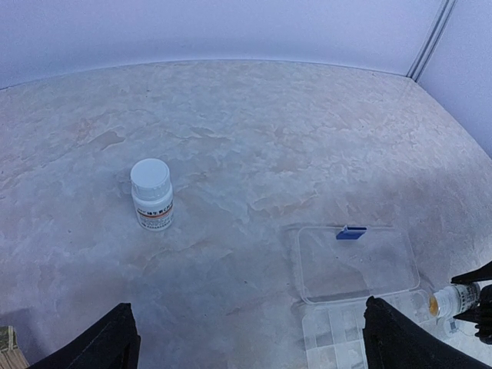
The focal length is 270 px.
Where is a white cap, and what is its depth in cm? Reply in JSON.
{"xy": [149, 174], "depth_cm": 18.8}
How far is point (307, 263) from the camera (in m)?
0.228
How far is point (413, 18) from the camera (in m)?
0.536
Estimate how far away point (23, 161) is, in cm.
23.6
